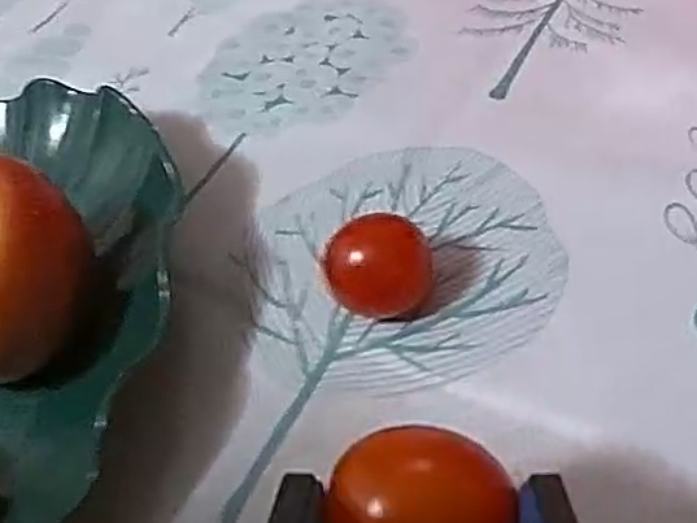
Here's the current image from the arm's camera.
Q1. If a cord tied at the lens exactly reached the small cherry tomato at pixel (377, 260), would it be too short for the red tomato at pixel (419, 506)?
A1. No.

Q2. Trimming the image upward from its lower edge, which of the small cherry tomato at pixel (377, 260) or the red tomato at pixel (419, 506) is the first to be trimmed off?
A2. The red tomato.

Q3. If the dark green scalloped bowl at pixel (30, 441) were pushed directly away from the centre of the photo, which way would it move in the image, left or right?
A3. Left.

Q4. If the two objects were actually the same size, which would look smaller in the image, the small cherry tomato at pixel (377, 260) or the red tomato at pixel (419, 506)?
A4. The small cherry tomato.

